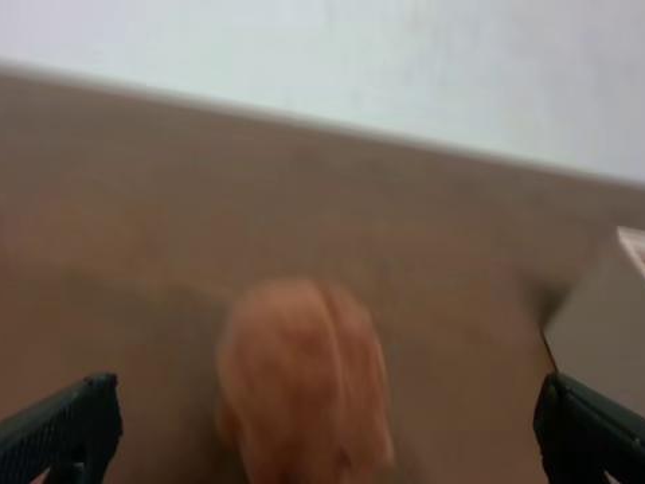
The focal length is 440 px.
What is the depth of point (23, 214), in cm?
34.7
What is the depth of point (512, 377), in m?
0.305
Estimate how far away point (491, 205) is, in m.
0.491
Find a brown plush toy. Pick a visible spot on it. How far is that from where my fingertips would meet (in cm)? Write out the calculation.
Where the fingertips would meet: at (317, 397), depth ≈ 9.5 cm
Brown plush toy: at (301, 417), depth ≈ 18.3 cm
Ahead = object depth - fingertip depth = 18.3 - 9.5 = 8.8 cm
Right of the fingertips ≈ -0.8 cm
Down from the fingertips ≈ 4.0 cm
Total distance = sqrt(ahead^2 + right^2 + down^2) = sqrt(8.8^2 + (-0.8)^2 + 4.0^2) = 9.7 cm
